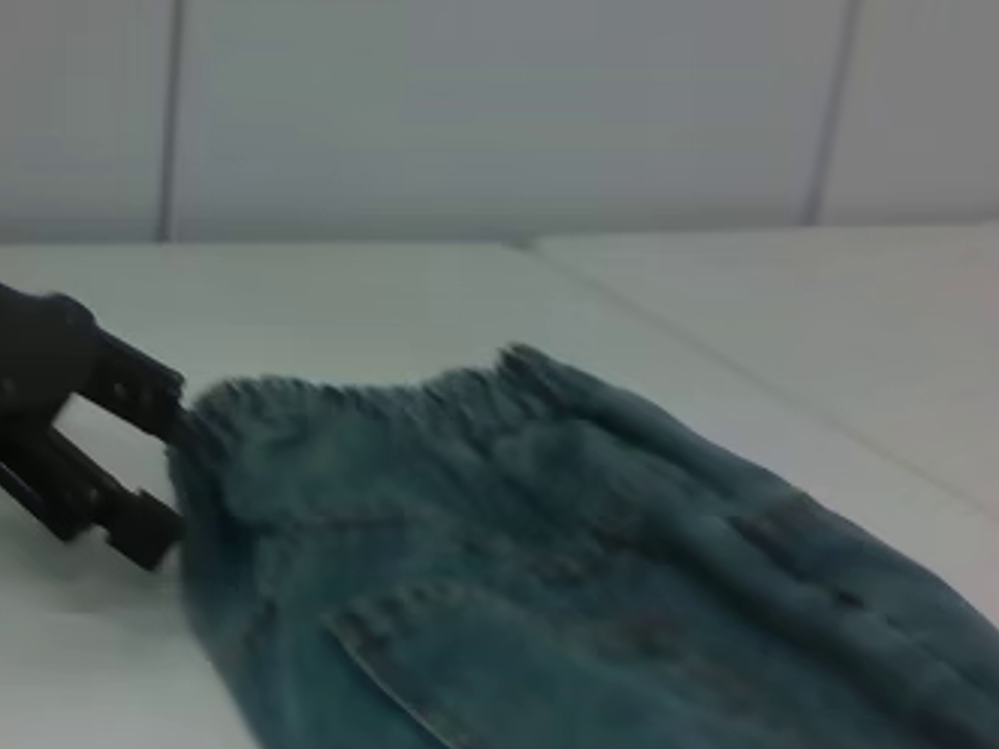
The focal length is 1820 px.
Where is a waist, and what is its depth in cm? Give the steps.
Location: (457, 400)
Endpoints: (193, 418), (684, 473)
Apparent span = √((684 − 193)² + (473 − 418)²) = 494 px
Physical span ≈ 15.7 cm
Distance from the camera = focal length × physical span / apparent span = 1820 × 15.7 / 494 = 57.8 cm
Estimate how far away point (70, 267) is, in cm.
89.4
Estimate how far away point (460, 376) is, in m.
0.633
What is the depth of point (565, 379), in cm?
61.9
